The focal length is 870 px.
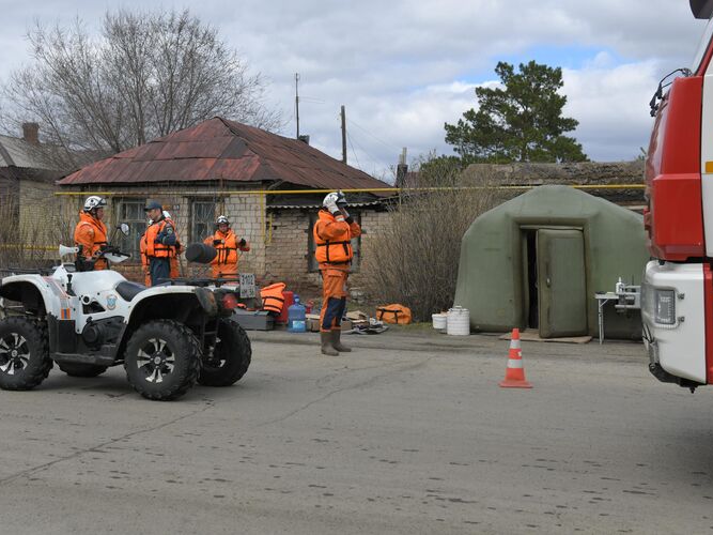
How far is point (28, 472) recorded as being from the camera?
5.61m

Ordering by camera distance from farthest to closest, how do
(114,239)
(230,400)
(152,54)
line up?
(152,54), (114,239), (230,400)

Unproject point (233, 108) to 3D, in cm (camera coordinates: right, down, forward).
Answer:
(-477, -616, 3390)

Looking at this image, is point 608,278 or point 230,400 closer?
point 230,400

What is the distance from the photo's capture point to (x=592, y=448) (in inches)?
247

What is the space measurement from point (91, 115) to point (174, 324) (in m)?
25.8

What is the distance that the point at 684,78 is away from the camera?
4.81 meters

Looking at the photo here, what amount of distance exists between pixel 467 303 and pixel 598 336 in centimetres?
214

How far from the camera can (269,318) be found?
14785mm

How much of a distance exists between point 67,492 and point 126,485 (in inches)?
13.4

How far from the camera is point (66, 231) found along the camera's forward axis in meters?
18.5

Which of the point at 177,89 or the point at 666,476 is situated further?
the point at 177,89

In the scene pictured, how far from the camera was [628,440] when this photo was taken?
6542 millimetres

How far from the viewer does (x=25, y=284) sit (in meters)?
8.75

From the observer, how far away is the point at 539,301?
13.5m

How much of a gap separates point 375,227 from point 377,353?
295 inches

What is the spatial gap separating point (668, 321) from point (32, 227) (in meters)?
15.6

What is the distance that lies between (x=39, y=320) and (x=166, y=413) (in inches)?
80.6

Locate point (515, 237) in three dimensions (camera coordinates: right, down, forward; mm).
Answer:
(2555, -489, 13954)

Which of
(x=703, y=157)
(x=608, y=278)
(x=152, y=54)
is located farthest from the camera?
(x=152, y=54)

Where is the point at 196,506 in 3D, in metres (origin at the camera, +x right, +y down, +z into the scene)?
(-0.90, 1.35, 4.93)

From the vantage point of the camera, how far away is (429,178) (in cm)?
1622

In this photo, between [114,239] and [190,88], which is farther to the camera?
[190,88]
